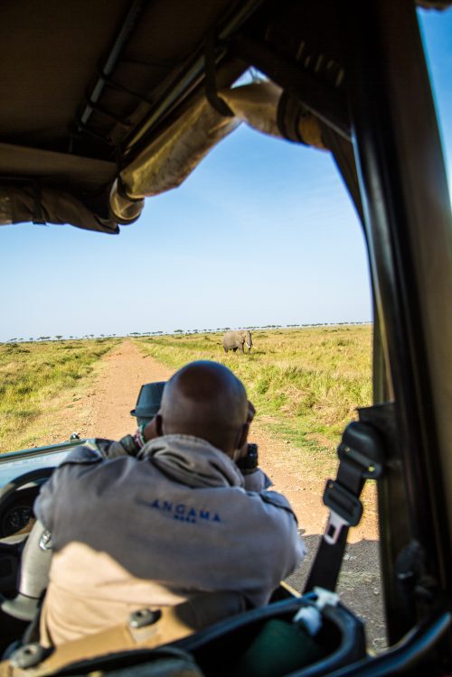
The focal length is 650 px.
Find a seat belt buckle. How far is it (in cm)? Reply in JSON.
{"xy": [340, 510], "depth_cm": 92.7}
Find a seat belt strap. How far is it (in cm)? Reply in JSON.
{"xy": [345, 500], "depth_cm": 91.8}
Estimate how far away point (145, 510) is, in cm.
84.2
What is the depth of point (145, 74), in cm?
113.5
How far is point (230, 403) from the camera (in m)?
0.932
